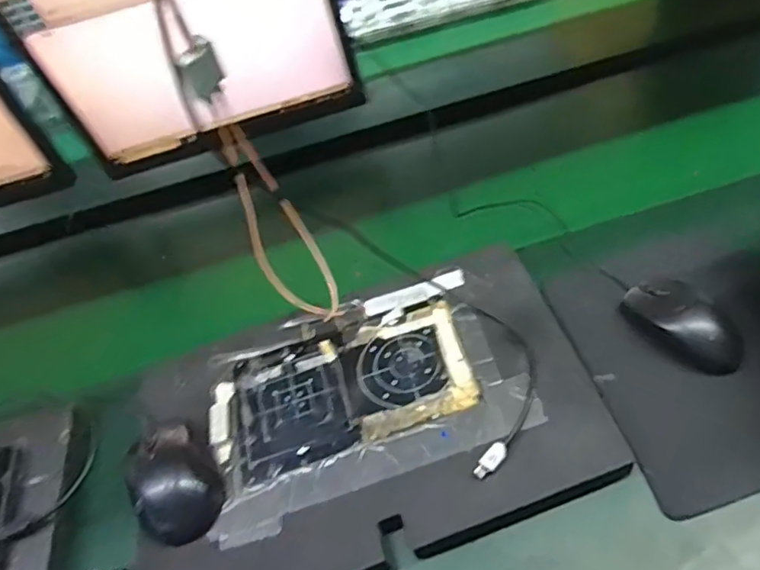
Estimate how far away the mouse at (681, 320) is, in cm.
56.0
